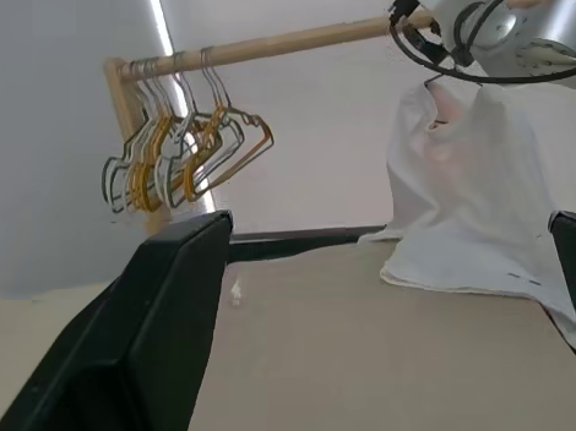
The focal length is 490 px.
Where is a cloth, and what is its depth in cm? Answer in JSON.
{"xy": [469, 196], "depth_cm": 66.9}
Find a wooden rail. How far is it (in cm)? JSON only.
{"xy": [321, 31], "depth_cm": 68.6}
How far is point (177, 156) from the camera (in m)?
0.662
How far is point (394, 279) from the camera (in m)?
0.601
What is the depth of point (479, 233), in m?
0.659
